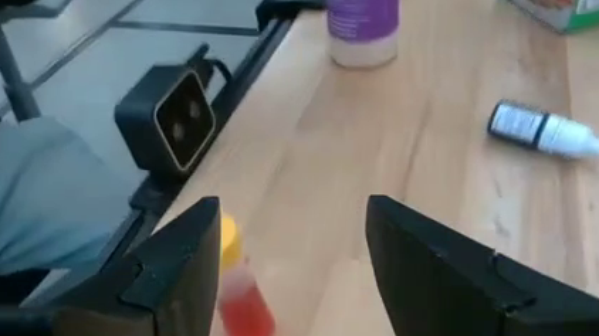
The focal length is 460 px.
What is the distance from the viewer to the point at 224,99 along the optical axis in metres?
0.302

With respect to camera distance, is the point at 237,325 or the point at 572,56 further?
the point at 572,56

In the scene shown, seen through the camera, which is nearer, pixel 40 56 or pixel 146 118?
pixel 146 118

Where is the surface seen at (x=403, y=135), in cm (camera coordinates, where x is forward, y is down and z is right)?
(26.0, -1.8, 5.6)

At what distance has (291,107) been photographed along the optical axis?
0.949ft

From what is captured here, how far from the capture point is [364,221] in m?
0.222

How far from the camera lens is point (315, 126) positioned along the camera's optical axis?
0.896 feet

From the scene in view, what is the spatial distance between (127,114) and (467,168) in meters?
0.171

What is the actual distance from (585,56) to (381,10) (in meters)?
0.124

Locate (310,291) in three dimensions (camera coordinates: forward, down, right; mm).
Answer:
(200, 52, 4)

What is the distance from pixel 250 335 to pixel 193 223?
0.346ft

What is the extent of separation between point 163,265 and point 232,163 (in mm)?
191

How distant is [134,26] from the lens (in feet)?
7.131

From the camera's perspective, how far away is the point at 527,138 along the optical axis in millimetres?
233

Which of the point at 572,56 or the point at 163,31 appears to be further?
the point at 163,31

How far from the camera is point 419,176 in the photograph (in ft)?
0.780

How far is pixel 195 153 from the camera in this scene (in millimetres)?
251
